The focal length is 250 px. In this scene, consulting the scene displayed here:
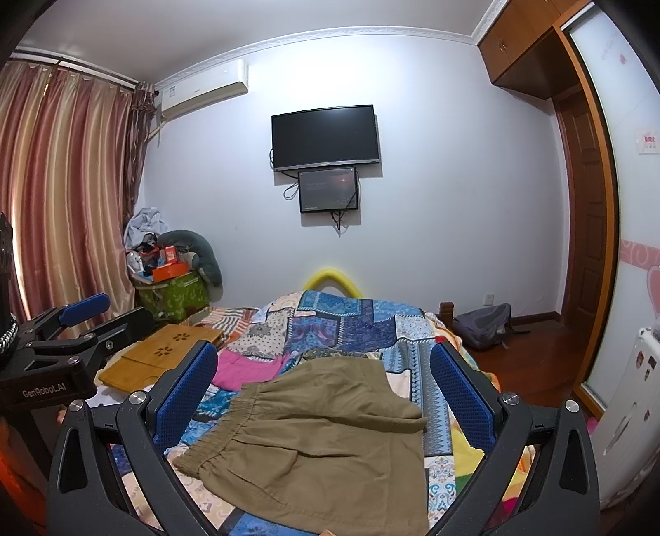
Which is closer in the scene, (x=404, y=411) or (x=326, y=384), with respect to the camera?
(x=404, y=411)

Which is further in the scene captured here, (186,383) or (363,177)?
(363,177)

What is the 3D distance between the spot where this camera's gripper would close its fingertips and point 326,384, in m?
0.407

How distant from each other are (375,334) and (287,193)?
4.232ft

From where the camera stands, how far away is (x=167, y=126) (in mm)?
1769

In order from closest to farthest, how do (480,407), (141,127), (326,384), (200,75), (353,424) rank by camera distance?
(480,407) → (353,424) → (326,384) → (200,75) → (141,127)

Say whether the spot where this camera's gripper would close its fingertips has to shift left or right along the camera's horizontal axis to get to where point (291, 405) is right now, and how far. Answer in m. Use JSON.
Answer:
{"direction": "left", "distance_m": 0.061}

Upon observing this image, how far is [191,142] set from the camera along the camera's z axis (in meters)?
1.773

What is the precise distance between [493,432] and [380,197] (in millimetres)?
1756

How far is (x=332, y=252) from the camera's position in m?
1.815

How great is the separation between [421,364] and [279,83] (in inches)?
81.31

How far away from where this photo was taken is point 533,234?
1.554m

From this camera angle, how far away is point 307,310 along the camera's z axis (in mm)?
1005

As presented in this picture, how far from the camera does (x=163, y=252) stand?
65.22 inches

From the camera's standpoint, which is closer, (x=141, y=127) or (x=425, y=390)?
(x=425, y=390)

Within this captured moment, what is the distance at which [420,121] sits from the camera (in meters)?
1.510

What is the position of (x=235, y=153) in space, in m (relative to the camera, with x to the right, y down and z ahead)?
(-0.677, -0.943, 1.747)

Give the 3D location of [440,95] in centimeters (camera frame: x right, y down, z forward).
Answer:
(88.9, -135.0, 142.8)

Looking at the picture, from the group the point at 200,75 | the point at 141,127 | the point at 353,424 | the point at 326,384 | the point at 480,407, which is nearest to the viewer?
the point at 480,407

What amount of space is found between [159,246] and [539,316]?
10.990 feet

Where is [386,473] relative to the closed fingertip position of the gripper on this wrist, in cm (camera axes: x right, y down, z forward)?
(9.8, 27.3, 16.8)

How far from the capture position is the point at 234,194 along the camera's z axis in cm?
181.7

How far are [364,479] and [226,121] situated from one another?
7.412ft

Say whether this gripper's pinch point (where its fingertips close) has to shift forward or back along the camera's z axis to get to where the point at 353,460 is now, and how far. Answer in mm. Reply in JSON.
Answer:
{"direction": "forward", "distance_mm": 186}

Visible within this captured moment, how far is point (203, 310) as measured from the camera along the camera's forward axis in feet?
4.418

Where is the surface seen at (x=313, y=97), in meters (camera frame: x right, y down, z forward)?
(-0.067, -1.311, 1.569)

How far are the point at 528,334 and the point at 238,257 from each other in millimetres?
2440
